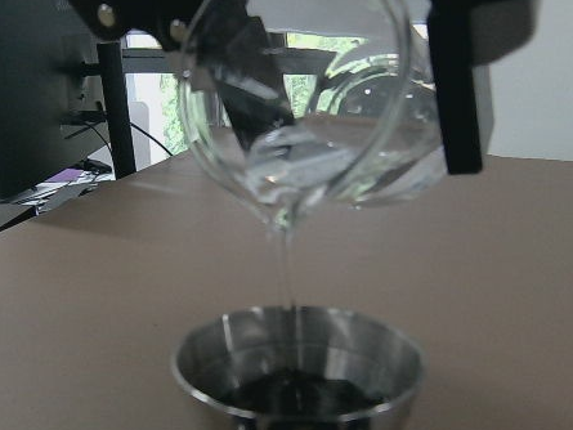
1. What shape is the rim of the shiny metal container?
The rim of the metal container is round.
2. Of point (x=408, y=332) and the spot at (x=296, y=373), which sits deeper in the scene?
The more distant is point (x=408, y=332).
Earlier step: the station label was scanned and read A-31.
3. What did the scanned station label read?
A-31
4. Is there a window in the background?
Yes, there is.
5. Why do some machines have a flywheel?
A flywheel stores rotational energy and helps keep a machine's speed steady.
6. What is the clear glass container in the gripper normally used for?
Holding drinks
